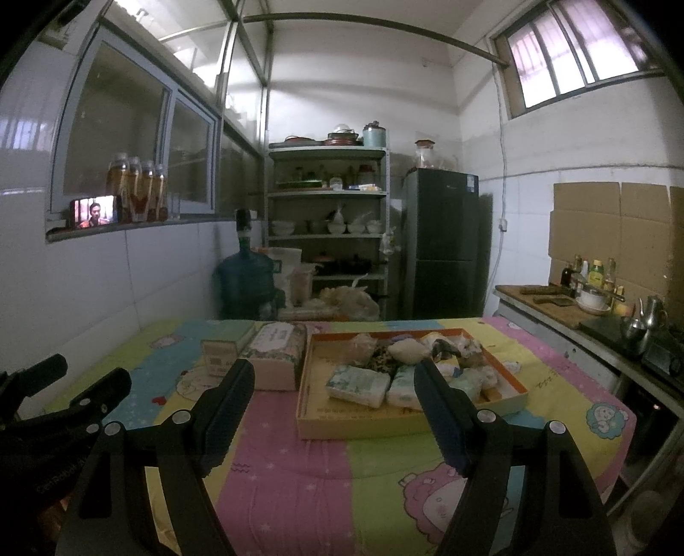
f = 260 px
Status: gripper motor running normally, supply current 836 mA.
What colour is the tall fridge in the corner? The fridge is dark grey.
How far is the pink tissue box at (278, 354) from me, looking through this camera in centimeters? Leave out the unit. 35.1
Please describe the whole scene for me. This is a kitchen with white walls, seen across a table covered in a colourful cartoon-patterned cloth. Boxes and an open tray of wrapped items sit on the table, with two black gripper arms in the foreground. Behind it are a shelf of dishes, a fridge, a large blue water bottle and a counter with kettles and bottles.
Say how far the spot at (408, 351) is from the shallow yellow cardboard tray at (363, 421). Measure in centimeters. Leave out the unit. 14.6
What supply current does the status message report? 836 mA
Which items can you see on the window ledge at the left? There are several bottles of amber liquid and a phone with its screen lit.
